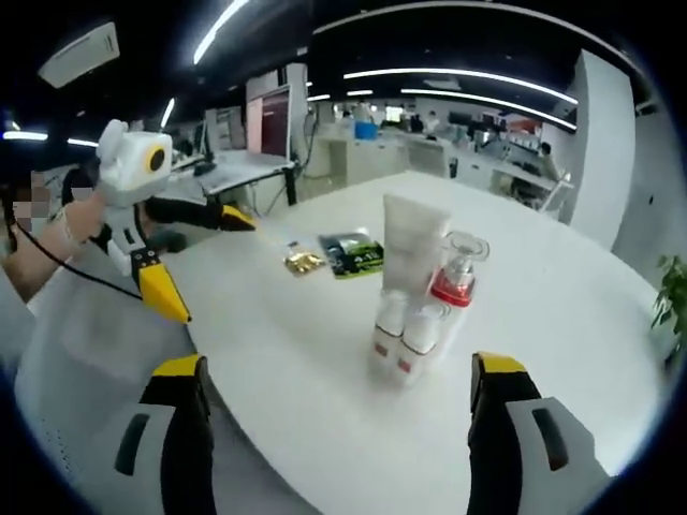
**What's the camera's distance to pixel column 249, row 426? Round it.**
I'd estimate 18 cm.

**What's the camera's distance to pixel column 395, row 380? Round it.**
I'd estimate 23 cm.

**What's the camera's distance to pixel column 500, row 342? Round it.**
I'd estimate 25 cm.

**What's the camera's distance to pixel column 278, row 436? Round it.**
I'd estimate 17 cm.

**What's the camera's distance to pixel column 279, row 256? Round it.**
I'd estimate 45 cm.

**What's the camera's distance to pixel column 429, row 112? Round it.**
I'd estimate 414 cm.

**What distance is pixel column 418, row 119 from the camera at? Round it.**
Roughly 439 cm.

